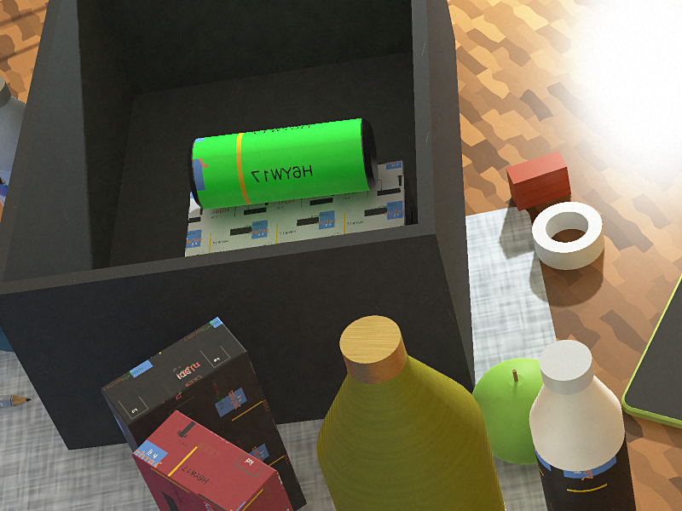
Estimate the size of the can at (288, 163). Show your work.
Actual span: about 13.8 cm
Edge pixels: (188, 175), (376, 153)
Span in the image = sqrt((376 - 188)^2 + (175 - 153)^2) = 189 px
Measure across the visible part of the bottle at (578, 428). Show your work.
Actual span: about 5.3 cm
Edge pixels: (532, 435), (622, 422)
Span in the image = sqrt((622 - 532)^2 + (435 - 422)^2) = 91 px
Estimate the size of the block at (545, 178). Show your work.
Actual span: about 4.5 cm
Edge pixels: (510, 190), (567, 171)
Span in the image = sqrt((567 - 510)^2 + (190 - 171)^2) = 60 px
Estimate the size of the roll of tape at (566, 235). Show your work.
Actual span: about 5.0 cm
Edge pixels: (534, 241), (602, 230)
Span in the image = sqrt((602 - 534)^2 + (241 - 230)^2) = 69 px
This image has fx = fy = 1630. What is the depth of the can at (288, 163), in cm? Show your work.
Depth = focal length * actual span / span in the image = 1630 * 13.8 / 189 = 119.0 cm
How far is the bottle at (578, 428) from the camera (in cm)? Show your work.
Depth = focal length * actual span / span in the image = 1630 * 5.3 / 91 = 94.9 cm
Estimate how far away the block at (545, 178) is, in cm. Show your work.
Depth = focal length * actual span / span in the image = 1630 * 4.5 / 60 = 122.2 cm
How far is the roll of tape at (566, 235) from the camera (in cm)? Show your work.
Depth = focal length * actual span / span in the image = 1630 * 5.0 / 69 = 118.1 cm
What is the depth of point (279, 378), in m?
1.129
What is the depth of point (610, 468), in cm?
96.6
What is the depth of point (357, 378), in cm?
78.9
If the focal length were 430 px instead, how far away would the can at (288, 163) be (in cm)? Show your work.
Depth = focal length * actual span / span in the image = 430 * 13.8 / 189 = 31.4 cm
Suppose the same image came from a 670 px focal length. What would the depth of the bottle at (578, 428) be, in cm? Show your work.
Depth = focal length * actual span / span in the image = 670 * 5.3 / 91 = 39.0 cm
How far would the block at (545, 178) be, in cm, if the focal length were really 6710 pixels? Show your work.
Depth = focal length * actual span / span in the image = 6710 * 4.5 / 60 = 503.2 cm
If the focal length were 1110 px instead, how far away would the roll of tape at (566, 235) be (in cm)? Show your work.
Depth = focal length * actual span / span in the image = 1110 * 5.0 / 69 = 80.4 cm
